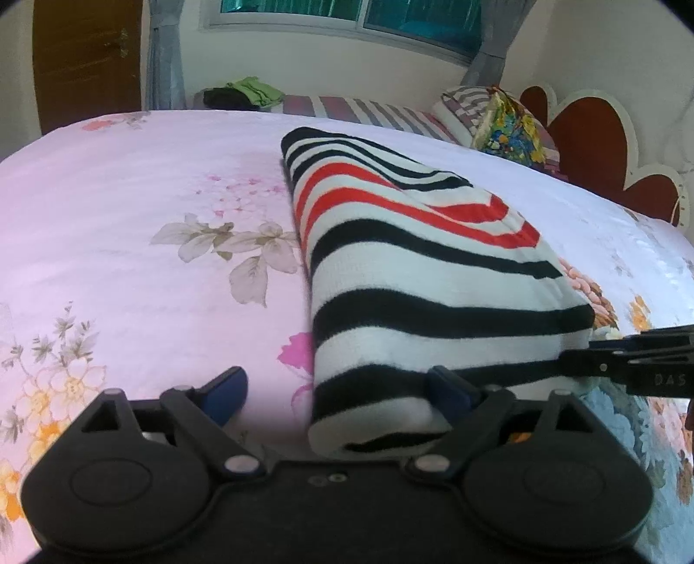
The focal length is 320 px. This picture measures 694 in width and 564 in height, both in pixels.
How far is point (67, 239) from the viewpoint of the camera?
19.3cm

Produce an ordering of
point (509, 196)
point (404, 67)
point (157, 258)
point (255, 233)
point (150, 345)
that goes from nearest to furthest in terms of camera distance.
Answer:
point (150, 345) < point (157, 258) < point (255, 233) < point (509, 196) < point (404, 67)

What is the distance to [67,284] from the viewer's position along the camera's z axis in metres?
0.172

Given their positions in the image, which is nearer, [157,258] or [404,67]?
[157,258]

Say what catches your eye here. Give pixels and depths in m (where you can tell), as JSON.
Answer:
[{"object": "striped sheet", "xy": [359, 106], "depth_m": 1.500}, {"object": "small knit sweater", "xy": [416, 242]}, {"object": "floral bedsheet", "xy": [143, 226], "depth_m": 0.219}, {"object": "colourful pillow", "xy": [507, 126], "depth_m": 1.177}]

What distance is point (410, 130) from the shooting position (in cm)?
133.9

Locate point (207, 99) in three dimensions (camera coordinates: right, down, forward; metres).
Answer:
(-0.591, -0.877, 1.173)

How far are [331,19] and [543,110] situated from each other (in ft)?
4.353

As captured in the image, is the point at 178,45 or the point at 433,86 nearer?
the point at 178,45

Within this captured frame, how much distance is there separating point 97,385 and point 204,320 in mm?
78

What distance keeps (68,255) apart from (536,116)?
2.180 metres

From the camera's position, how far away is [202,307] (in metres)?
0.187

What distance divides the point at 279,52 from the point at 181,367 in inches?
71.62

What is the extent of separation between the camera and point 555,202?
43.5 cm

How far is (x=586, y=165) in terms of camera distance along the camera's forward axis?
46.75 inches

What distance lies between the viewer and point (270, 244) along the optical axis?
228mm

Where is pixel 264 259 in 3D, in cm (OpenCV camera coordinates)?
(-5.1, -2.4, 21.8)

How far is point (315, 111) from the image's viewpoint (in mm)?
1304
